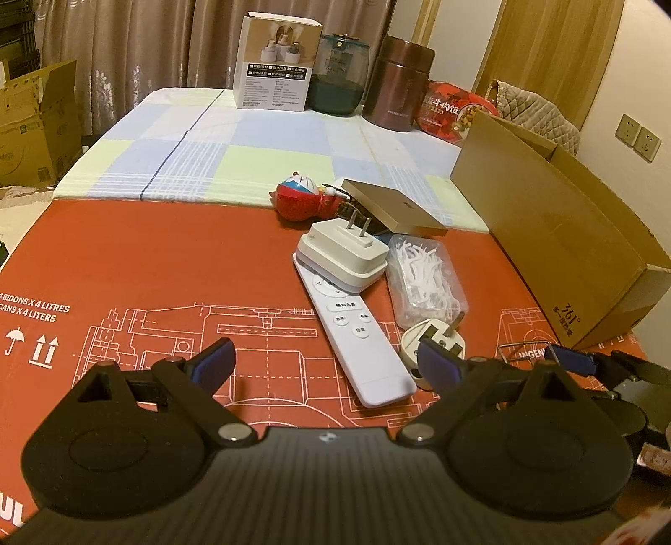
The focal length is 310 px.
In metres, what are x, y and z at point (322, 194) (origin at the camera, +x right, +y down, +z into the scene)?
(-0.004, -0.069, 0.296)

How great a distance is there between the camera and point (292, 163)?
39.3 centimetres

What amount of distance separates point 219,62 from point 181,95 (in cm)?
84.8

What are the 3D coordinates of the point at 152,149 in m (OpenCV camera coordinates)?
(-0.240, -0.161, 0.359)

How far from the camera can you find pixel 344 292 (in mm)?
237

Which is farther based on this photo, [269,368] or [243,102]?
[243,102]

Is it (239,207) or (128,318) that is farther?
(239,207)

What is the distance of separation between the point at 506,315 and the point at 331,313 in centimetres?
18.6

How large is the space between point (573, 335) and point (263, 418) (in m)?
0.298

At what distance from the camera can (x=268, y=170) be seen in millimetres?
369

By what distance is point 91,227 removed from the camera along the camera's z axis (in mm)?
242

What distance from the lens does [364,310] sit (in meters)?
0.228

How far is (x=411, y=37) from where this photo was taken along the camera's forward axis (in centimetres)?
91.1

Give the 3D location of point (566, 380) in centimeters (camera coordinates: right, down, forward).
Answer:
(7.1, 3.4, 6.8)

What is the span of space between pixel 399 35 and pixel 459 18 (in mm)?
439

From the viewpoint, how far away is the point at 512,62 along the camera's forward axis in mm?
584

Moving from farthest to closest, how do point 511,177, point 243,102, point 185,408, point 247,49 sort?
point 243,102 → point 247,49 → point 511,177 → point 185,408

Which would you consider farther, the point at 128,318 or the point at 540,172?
the point at 540,172

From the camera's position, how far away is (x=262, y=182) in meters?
0.346

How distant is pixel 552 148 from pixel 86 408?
657 mm

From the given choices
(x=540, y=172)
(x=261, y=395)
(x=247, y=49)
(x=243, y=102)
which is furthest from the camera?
(x=243, y=102)

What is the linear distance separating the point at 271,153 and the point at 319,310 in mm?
272

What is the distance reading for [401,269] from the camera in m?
0.248
